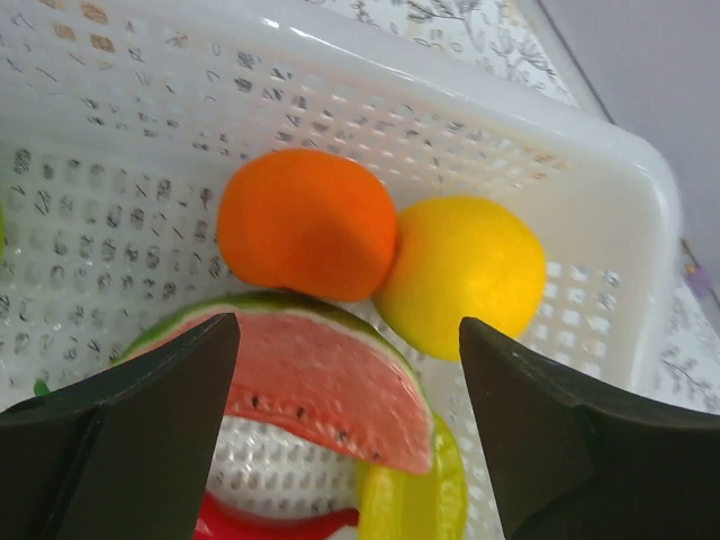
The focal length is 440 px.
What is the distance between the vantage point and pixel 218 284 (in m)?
0.220

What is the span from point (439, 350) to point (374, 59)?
12.0cm

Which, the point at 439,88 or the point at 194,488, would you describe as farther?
the point at 439,88

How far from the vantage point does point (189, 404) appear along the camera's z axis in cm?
10.9

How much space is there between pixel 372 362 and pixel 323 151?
9.2cm

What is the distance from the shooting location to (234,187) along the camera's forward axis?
6.35 inches

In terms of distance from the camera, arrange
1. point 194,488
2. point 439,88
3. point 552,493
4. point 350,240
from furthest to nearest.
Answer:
1. point 350,240
2. point 439,88
3. point 194,488
4. point 552,493

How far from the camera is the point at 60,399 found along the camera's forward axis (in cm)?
7.7

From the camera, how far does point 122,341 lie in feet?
0.684

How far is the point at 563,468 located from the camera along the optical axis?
0.257 feet

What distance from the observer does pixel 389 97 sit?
14.3 cm

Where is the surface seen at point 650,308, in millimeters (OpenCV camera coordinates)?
(123, 14, 179)

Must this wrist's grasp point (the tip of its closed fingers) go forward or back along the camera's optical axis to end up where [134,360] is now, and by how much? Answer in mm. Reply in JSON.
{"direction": "back", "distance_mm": 49}

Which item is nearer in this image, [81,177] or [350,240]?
[350,240]

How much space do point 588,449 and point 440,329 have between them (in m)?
0.114

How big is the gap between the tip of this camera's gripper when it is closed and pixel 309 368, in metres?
0.048

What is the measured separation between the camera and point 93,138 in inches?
7.61

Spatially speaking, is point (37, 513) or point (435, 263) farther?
point (435, 263)

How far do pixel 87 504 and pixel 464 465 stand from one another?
20.9 cm

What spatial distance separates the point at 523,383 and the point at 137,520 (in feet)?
0.271

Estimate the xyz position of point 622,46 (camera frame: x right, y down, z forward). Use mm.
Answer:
(166, -139, 267)

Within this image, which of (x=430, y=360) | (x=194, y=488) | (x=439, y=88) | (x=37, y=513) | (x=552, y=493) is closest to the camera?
(x=37, y=513)

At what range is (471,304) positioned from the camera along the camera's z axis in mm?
178

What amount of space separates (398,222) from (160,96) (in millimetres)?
104

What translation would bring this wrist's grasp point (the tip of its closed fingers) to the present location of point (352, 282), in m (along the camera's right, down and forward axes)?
(0.002, -0.014, 0.029)

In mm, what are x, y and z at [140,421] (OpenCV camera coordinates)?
(-41, 28, 84)

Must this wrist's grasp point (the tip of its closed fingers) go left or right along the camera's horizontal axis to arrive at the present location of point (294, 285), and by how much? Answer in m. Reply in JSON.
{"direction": "left", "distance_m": 0.021}
